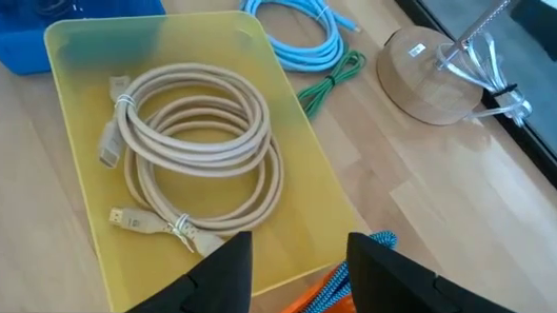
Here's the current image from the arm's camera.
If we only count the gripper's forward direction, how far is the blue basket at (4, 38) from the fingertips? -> 19.5 cm
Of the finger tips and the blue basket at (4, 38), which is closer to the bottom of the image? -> The finger tips
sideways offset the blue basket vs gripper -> Left by 22.1 cm
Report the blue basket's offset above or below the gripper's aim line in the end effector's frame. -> Up by 7.2 cm
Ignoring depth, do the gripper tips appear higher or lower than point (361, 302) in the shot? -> Higher
